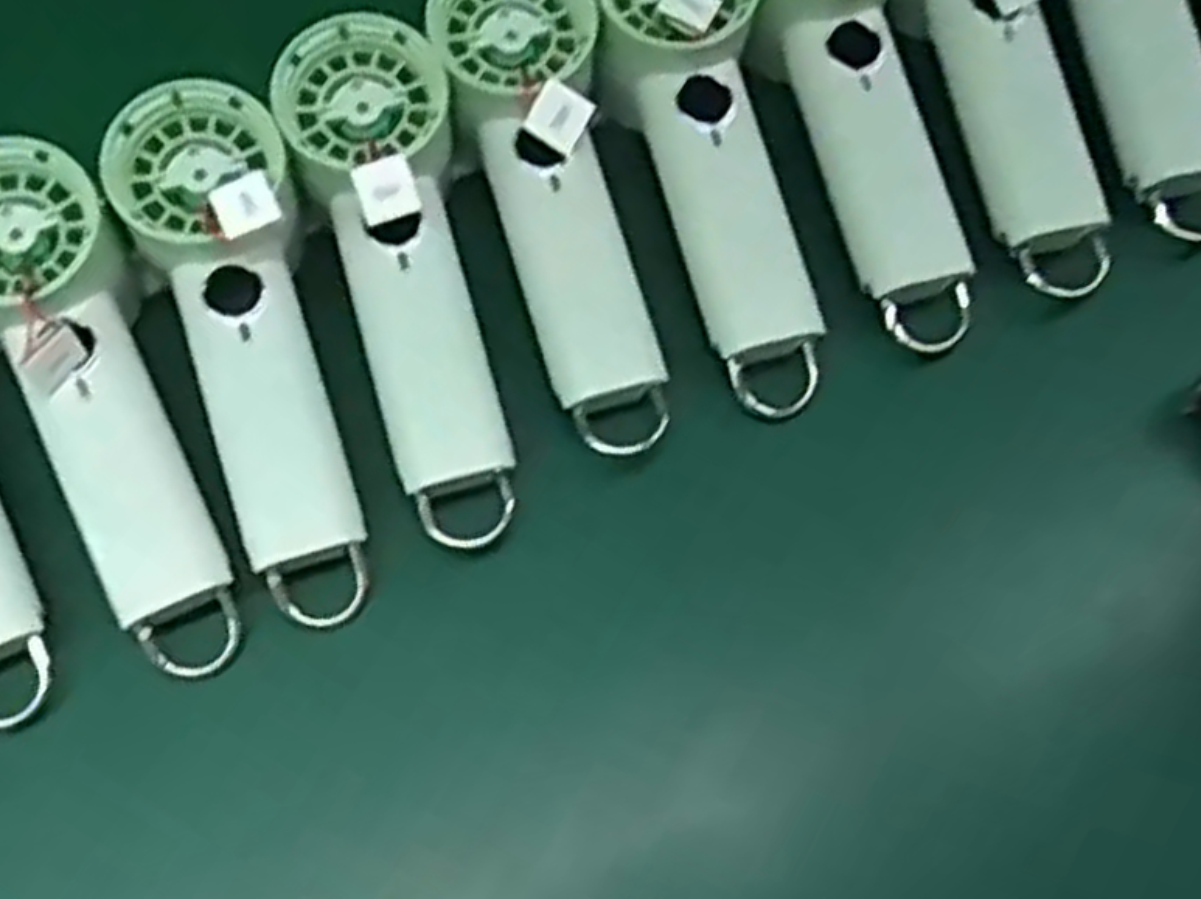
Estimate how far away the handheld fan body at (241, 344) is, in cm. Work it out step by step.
Endpoints: (155, 84), (359, 615)
Real span: about 20.8 cm
Span in pixels = sqrt((359 - 155)^2 + (615 - 84)^2) = 569 px
Focal length: about 1180 px
Depth = focal length * real span / span in pixels = 1180 * 20.8 / 569 = 43.1 cm
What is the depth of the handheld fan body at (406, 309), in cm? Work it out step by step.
Endpoints: (326, 18), (503, 537)
Real span: about 20.6 cm
Span in pixels = sqrt((503 - 326)^2 + (537 - 18)^2) = 548 px
Depth = focal length * real span / span in pixels = 1180 * 20.6 / 548 = 44.4 cm
